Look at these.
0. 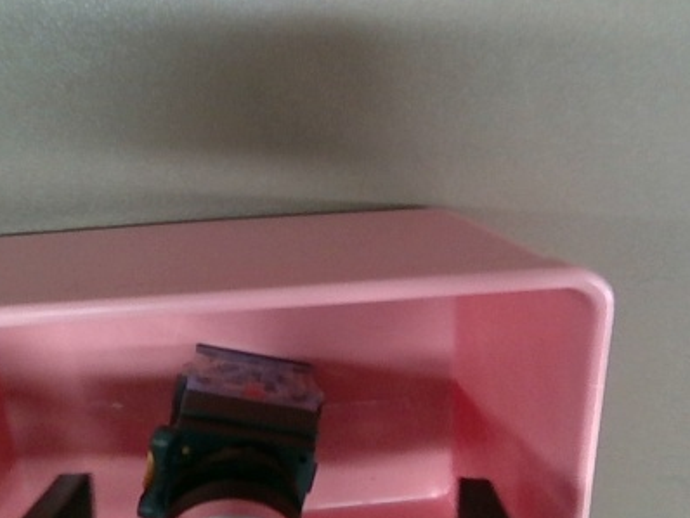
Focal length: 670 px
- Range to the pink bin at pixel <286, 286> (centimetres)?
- 11.2 centimetres
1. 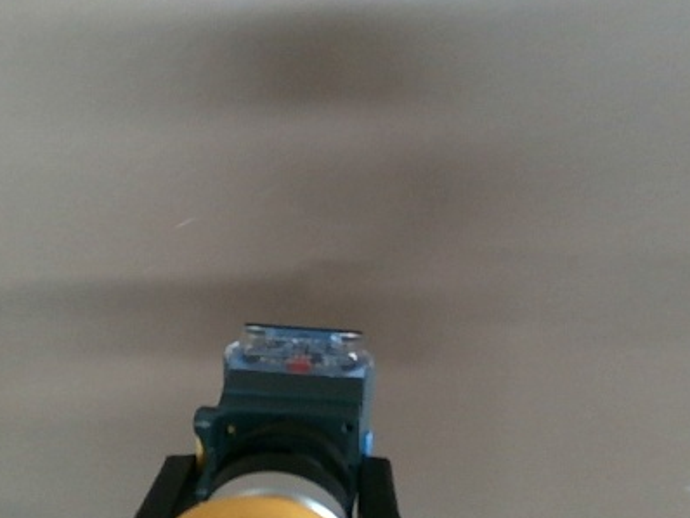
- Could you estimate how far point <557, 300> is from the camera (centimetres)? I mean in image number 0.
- 13.0 centimetres
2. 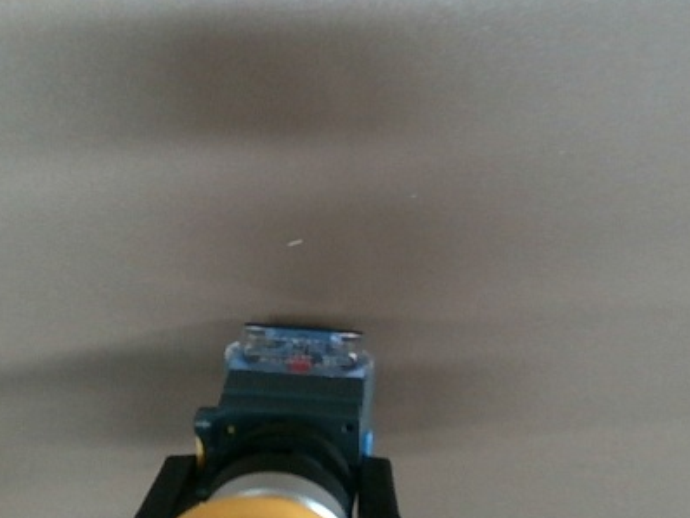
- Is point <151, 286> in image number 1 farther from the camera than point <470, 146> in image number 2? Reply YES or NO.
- YES
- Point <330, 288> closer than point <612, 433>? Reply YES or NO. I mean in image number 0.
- YES
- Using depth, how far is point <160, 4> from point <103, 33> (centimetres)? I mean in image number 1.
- 2.2 centimetres
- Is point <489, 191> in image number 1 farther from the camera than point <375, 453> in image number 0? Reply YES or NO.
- YES
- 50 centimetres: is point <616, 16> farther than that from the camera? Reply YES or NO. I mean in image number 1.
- NO
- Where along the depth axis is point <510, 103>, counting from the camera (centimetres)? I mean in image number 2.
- 17.0 centimetres
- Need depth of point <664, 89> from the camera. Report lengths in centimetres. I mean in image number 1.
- 22.7 centimetres
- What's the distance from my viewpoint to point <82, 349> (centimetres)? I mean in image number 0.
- 18.0 centimetres
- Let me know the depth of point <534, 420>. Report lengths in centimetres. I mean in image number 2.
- 20.2 centimetres
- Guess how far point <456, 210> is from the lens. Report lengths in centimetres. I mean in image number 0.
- 18.2 centimetres
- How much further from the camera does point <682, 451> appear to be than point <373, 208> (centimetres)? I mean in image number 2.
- 3.1 centimetres
